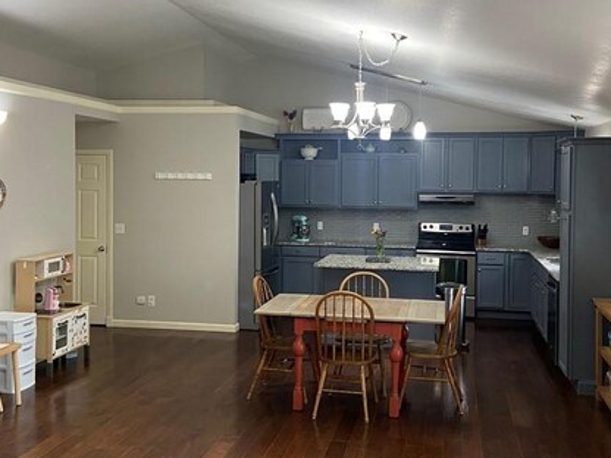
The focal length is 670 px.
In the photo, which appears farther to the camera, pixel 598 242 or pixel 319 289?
pixel 319 289

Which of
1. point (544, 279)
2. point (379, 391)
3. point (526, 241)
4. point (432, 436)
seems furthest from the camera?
point (526, 241)

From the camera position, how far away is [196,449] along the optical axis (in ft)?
13.9

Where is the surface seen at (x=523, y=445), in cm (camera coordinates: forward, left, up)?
(431, -139, -138)

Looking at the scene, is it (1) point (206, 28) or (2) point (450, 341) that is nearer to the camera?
(2) point (450, 341)

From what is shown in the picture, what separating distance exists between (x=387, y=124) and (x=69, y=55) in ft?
12.3

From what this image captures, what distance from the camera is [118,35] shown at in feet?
22.9

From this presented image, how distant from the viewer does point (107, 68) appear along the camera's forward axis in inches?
313

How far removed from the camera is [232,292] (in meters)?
7.47

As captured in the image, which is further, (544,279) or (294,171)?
(294,171)

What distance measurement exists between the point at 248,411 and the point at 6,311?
2266 millimetres

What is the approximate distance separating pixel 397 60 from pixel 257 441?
337cm

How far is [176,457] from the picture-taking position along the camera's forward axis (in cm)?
412

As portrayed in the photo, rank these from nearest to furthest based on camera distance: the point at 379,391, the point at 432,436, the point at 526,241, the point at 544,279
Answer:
the point at 432,436 → the point at 379,391 → the point at 544,279 → the point at 526,241

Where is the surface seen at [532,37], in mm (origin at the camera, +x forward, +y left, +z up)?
(3470, -1183, 999)

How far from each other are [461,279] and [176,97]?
3.97 metres

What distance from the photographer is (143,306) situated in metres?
7.67

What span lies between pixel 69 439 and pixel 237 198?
3.54m

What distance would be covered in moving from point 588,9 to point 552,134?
18.6ft

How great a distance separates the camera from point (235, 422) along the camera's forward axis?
4.71 metres

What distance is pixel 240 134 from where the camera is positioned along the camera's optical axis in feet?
25.8

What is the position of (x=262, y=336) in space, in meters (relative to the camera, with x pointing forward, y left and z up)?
(5.22, 0.33, -0.83)

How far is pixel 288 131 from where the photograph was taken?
8847mm
